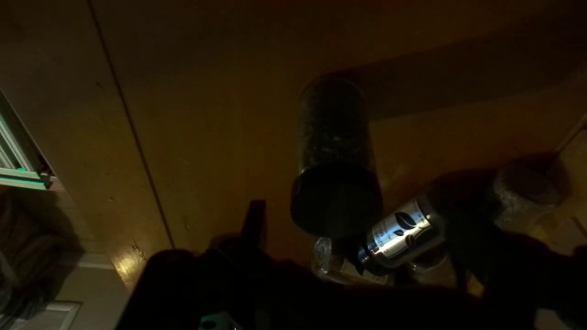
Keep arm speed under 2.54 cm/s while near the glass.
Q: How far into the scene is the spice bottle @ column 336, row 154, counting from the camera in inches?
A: 6.5 inches
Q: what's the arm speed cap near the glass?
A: The cap is 2.54 cm/s.
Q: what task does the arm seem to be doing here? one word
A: Picking
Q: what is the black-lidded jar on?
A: on a wooden surface
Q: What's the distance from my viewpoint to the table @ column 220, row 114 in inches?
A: 9.4 inches
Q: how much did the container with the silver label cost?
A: Can't tell the price from the photo.
